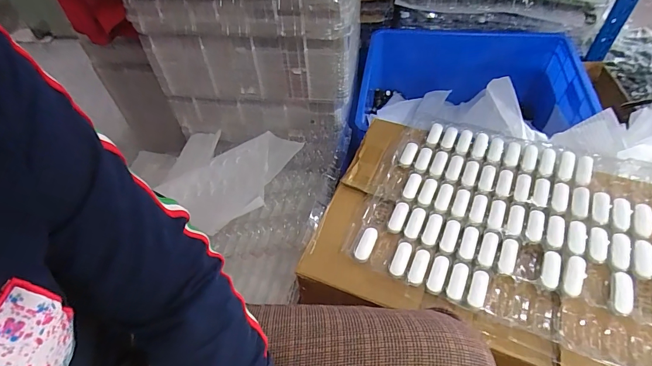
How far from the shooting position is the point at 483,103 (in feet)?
2.78

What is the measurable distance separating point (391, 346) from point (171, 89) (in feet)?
2.65

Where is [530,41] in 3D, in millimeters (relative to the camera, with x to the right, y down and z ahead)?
(640, -444, 1124)

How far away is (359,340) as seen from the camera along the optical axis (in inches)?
13.20

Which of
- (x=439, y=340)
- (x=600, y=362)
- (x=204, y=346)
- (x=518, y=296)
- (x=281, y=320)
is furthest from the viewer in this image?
(x=518, y=296)

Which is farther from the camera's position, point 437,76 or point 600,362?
point 437,76

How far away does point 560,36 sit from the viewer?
1.11 m

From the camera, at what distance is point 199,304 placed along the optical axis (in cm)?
28.1

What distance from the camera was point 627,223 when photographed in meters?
0.60

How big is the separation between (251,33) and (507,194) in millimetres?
593

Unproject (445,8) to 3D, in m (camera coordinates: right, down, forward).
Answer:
(0.361, -0.530, 1.089)

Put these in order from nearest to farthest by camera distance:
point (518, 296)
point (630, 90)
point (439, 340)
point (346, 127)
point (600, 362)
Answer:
point (439, 340) < point (600, 362) < point (518, 296) < point (346, 127) < point (630, 90)

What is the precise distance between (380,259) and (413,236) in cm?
7.2

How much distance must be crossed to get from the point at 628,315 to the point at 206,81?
0.90 m

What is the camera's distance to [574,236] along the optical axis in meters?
0.59

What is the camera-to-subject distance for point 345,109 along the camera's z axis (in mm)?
875

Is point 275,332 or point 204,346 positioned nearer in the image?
point 204,346

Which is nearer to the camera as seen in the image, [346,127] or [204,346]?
[204,346]

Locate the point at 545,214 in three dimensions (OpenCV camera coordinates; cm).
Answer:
(38.1, 5.5, 62.4)

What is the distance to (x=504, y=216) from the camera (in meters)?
0.63

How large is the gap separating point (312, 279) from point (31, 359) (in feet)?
1.45

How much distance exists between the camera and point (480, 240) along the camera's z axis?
1.996ft

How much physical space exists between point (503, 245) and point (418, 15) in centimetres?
82.4
